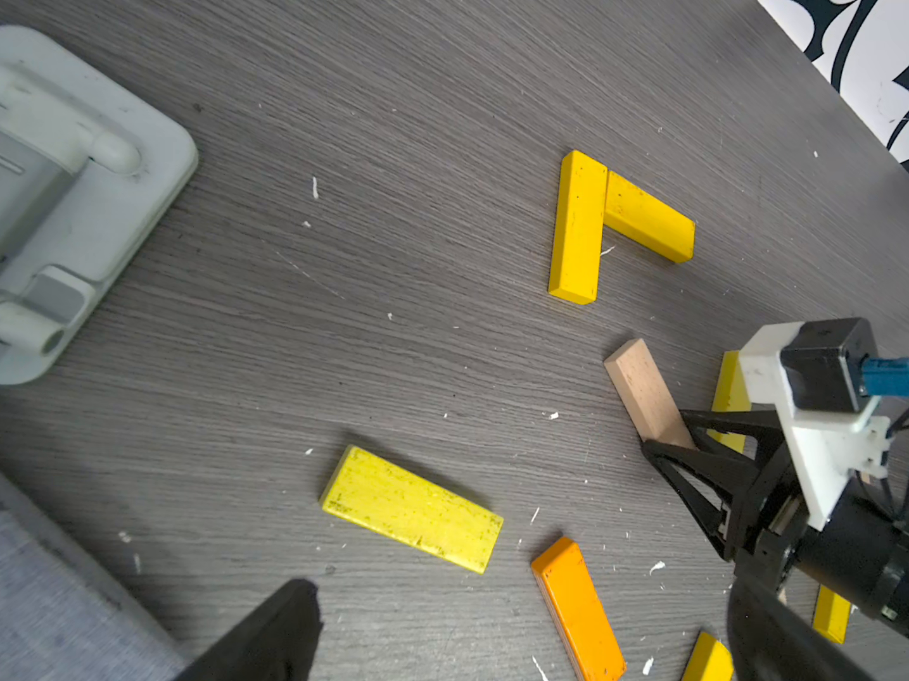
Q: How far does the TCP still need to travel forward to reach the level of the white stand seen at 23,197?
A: 87mm
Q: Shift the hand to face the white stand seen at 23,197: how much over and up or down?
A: 162mm to the left and 71mm up
